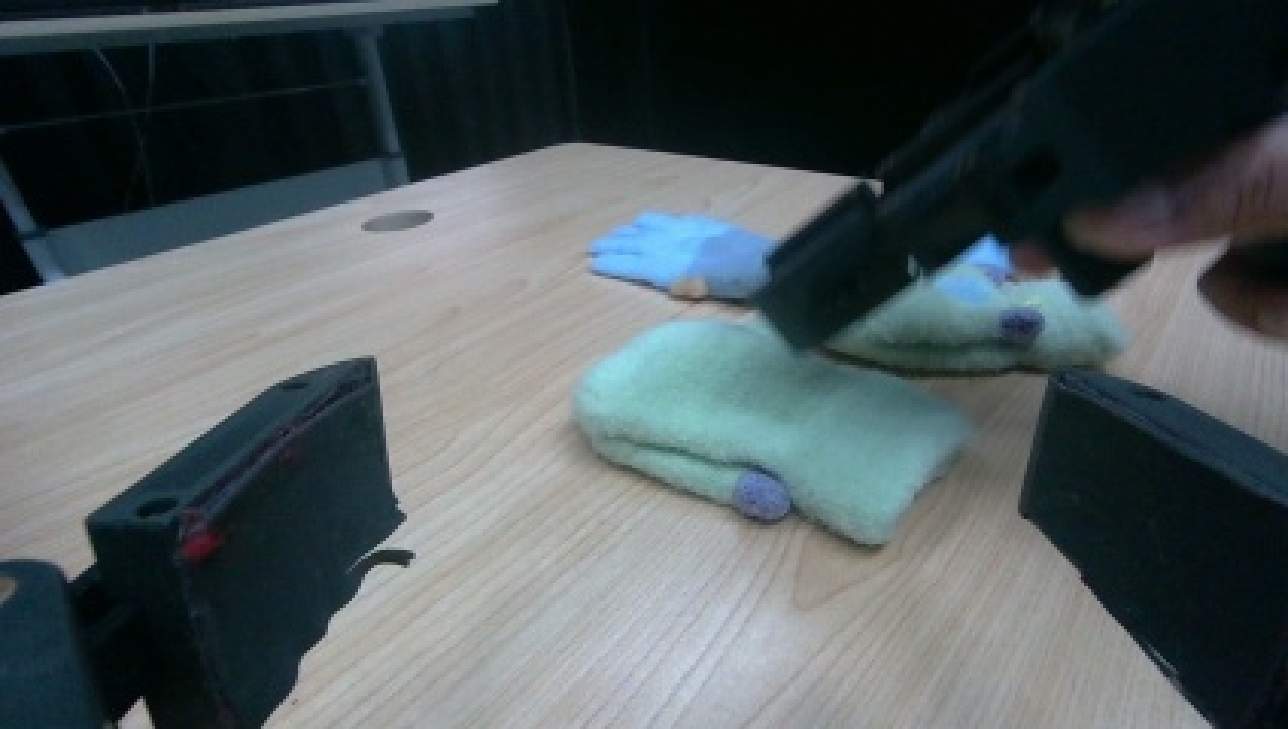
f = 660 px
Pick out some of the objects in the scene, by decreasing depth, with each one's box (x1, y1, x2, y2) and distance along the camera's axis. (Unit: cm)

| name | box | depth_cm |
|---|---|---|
| blue glove | [589, 213, 772, 301] | 34.2 |
| green fuzzy sock | [574, 322, 969, 544] | 20.1 |

